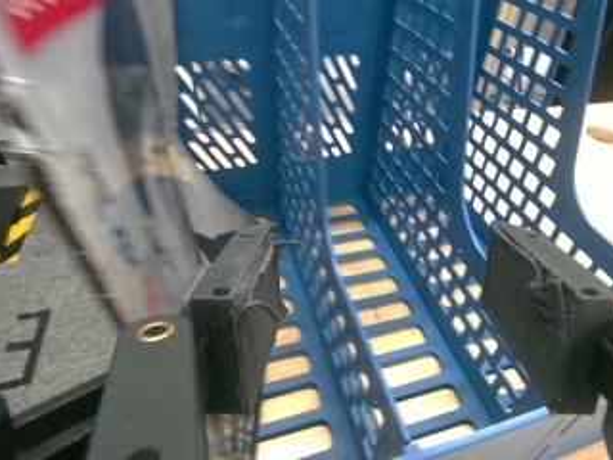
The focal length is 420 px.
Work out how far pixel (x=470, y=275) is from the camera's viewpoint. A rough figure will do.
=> 24 cm
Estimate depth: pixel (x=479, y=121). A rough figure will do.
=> 33 cm
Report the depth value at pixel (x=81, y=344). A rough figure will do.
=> 97 cm
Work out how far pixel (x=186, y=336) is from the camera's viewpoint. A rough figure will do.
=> 7 cm
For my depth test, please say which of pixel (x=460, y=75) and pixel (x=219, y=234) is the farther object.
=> pixel (x=219, y=234)
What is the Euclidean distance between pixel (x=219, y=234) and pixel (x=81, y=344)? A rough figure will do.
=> 85 cm
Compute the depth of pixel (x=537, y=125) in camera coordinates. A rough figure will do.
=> 28 cm
